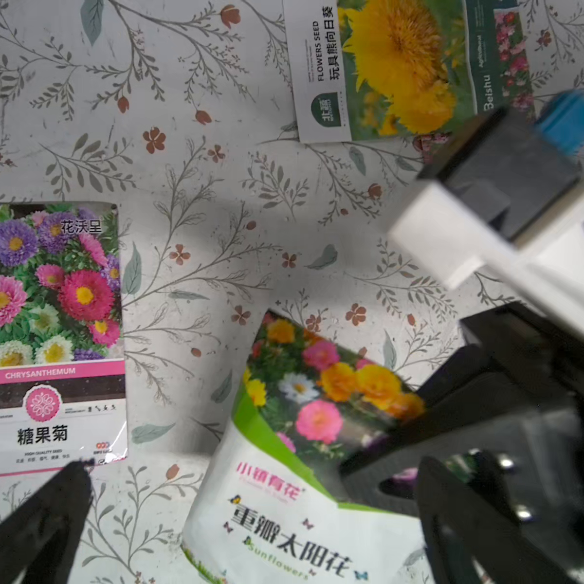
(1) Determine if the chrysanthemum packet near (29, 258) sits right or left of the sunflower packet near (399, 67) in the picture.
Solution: Left.
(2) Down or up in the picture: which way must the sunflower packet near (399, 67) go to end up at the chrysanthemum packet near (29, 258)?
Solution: Down.
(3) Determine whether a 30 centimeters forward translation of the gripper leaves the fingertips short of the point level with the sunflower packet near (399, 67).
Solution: No.
